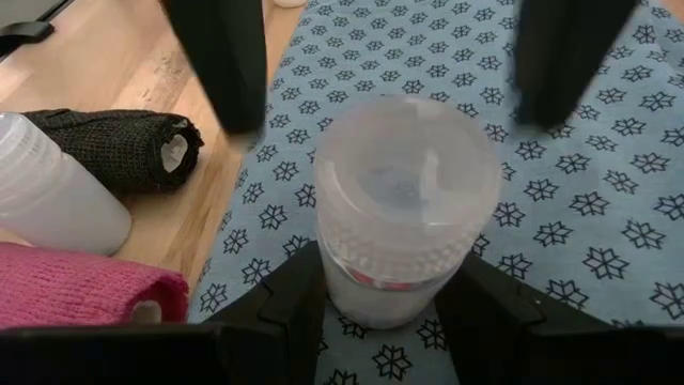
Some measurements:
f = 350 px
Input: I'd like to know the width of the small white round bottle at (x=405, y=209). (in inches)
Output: 1.3 in
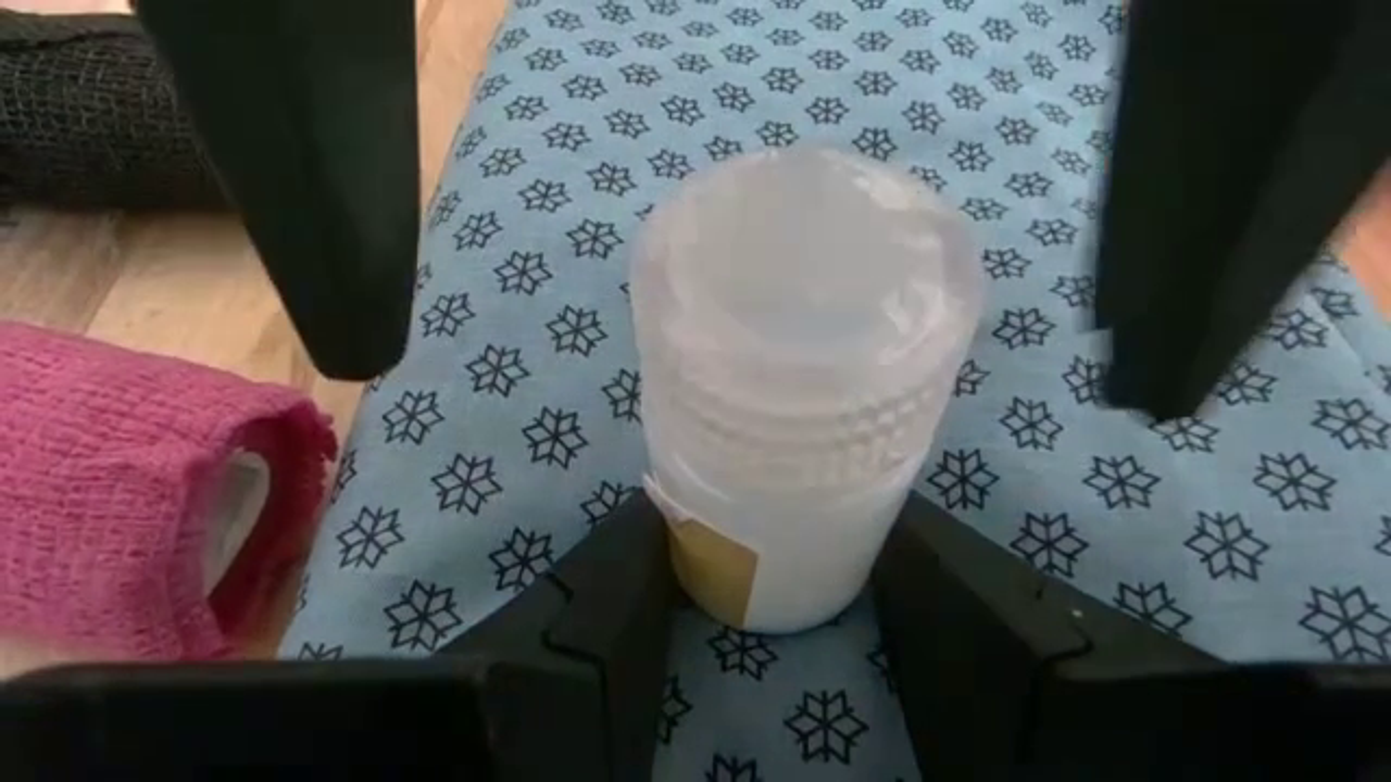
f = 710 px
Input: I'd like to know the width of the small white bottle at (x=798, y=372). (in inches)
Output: 1.3 in
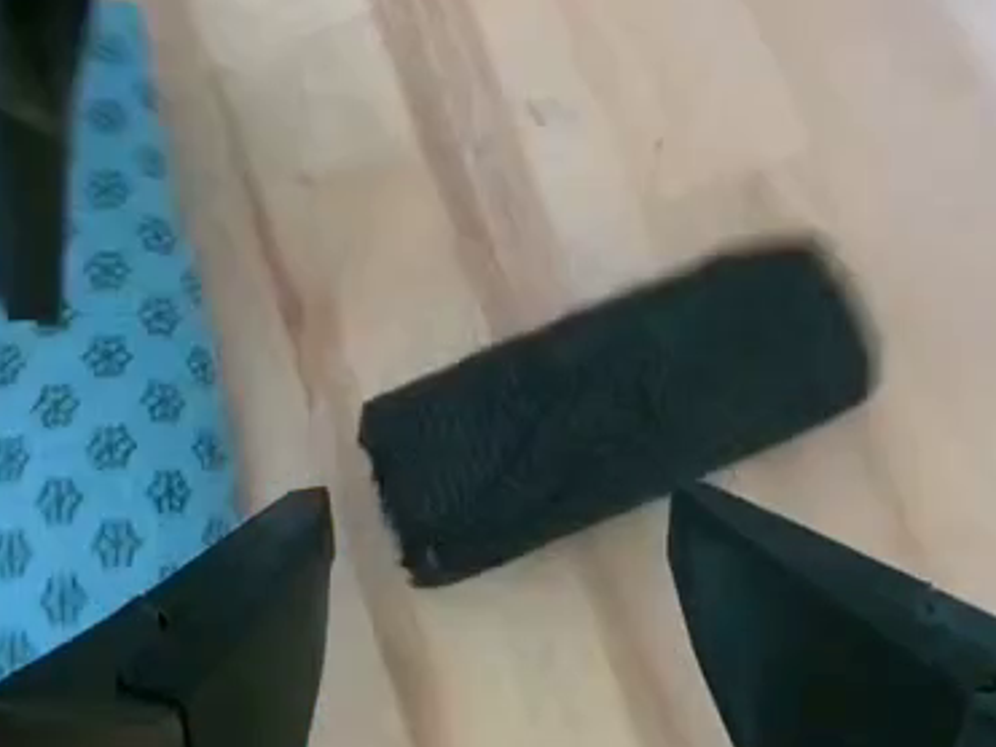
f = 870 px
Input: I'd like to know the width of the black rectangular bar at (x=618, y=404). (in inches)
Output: 1.8 in
